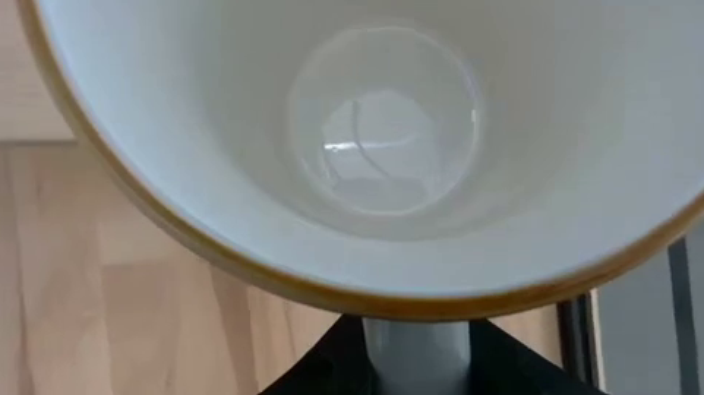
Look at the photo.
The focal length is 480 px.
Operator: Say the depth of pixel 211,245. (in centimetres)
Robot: 6.1
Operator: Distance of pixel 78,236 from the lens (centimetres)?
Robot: 31.2
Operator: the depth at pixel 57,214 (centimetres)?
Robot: 31.1
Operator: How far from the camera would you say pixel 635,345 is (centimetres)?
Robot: 134.6
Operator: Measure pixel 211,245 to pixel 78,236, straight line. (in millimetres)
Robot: 299
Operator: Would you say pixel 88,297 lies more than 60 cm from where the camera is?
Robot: no
